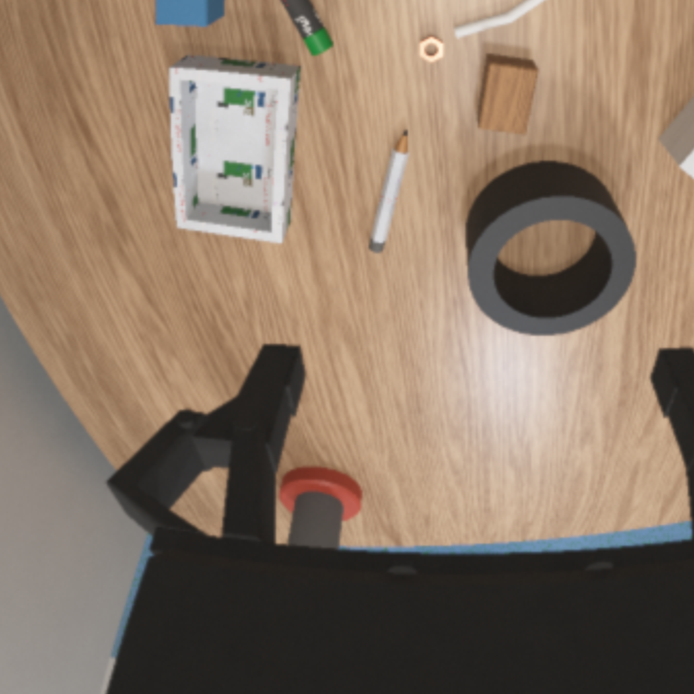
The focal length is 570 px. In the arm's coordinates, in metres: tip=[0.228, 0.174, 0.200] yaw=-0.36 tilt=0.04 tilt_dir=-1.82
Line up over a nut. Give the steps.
Nut: at (425, 52)
Where the gripper would land: (459, 85)
Gap right in the image ≈ -0.020 m
Gap up in the image ≈ 0.022 m
Image right, in the arm's axes = (cos(yaw), sin(yaw)) = (cos(-0.36), sin(-0.36)) = (0.936, -0.352)
Image up, in the arm's axes = (-sin(yaw), cos(yaw)) = (0.352, 0.936)
Move = gap right · image right + gap up · image up = -0.020 · (0.936, -0.352) + 0.022 · (0.352, 0.936) = (-0.011, 0.028) m
Target = tip + move = (0.228, 0.174) + (-0.011, 0.028) = (0.217, 0.202) m
Length of the move = √((-0.011)² + 0.028²) = 0.030 m
Lined up before the move (within 0.02 m)? 0.030 ≥ 0.02, so no
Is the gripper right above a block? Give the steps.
Block: at (507, 93)
Where the gripper would land: (459, 85)
Gap right in the image ≈ 0.026 m
Gap up in the image ≈ 0.004 m
Image right, in the arm's axes = (cos(yaw), sin(yaw)) = (cos(-0.36), sin(-0.36)) = (0.936, -0.352)
Image up, in the arm's axes = (-sin(yaw), cos(yaw)) = (0.352, 0.936)
Move = gap right · image right + gap up · image up = 0.026 · (0.936, -0.352) + 0.004 · (0.352, 0.936) = (0.026, -0.005) m
Target = tip + move = (0.228, 0.174) + (0.026, -0.005) = (0.254, 0.169) m
Length of the move = √(0.026² + (-0.005)²) = 0.026 m
Lined up (within 0.02 m)? 0.026 ≥ 0.02, so no
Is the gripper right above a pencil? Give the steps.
Pencil: at (390, 194)
Where the gripper would land: (459, 85)
Gap right in the image ≈ -0.042 m
Gap up in the image ≈ -0.070 m
Image right, in the arm's axes = (cos(yaw), sin(yaw)) = (cos(-0.36), sin(-0.36)) = (0.936, -0.352)
Image up, in the arm's axes = (-sin(yaw), cos(yaw)) = (0.352, 0.936)
Move = gap right · image right + gap up · image up = -0.042 · (0.936, -0.352) + (-0.070) · (0.352, 0.936) = (-0.064, -0.051) m
Target = tip + move = (0.228, 0.174) + (-0.064, -0.051) = (0.164, 0.123) m
Length of the move = √((-0.064)² + (-0.051)²) = 0.082 m
Lined up (within 0.02 m)? 0.082 ≥ 0.02, so no
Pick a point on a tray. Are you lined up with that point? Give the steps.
Tray: at (233, 145)
Where the gripper would land: (459, 85)
Gap right in the image ≈ -0.145 m
Gap up in the image ≈ -0.036 m
Image right, in the arm's axes = (cos(yaw), sin(yaw)) = (cos(-0.36), sin(-0.36)) = (0.936, -0.352)
Image up, in the arm's axes = (-sin(yaw), cos(yaw)) = (0.352, 0.936)
Move = gap right · image right + gap up · image up = -0.145 · (0.936, -0.352) + (-0.036) · (0.352, 0.936) = (-0.148, 0.017) m
Target = tip + move = (0.228, 0.174) + (-0.148, 0.017) = (0.080, 0.191) m
Length of the move = √((-0.148)² + 0.017²) = 0.149 m
Lined up (within 0.02 m)? 0.149 ≥ 0.02, so no
